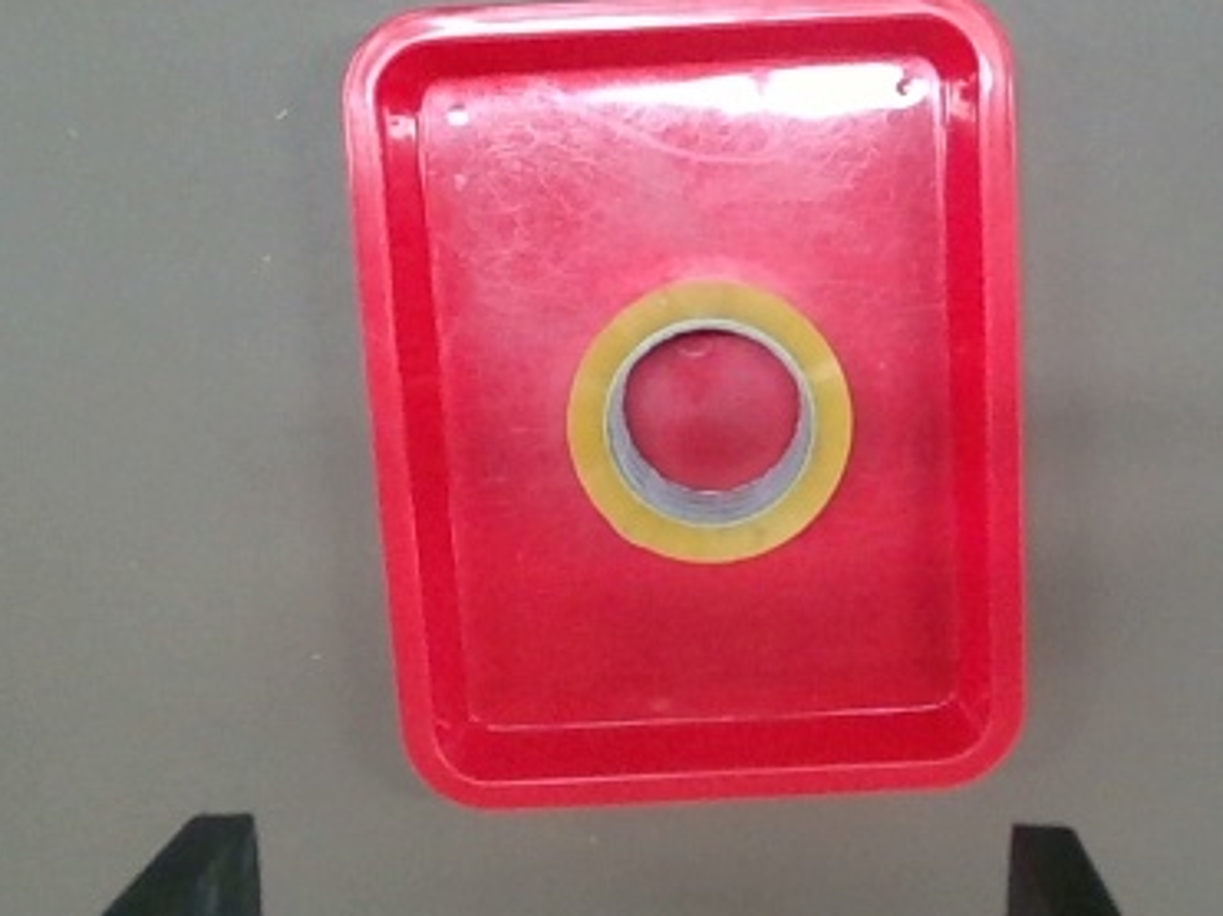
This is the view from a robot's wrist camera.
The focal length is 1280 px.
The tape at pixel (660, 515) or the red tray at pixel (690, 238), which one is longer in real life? The red tray
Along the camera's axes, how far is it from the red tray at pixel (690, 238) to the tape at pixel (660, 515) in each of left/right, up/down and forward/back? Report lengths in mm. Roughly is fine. Left 11 mm, down 113 mm, back 33 mm
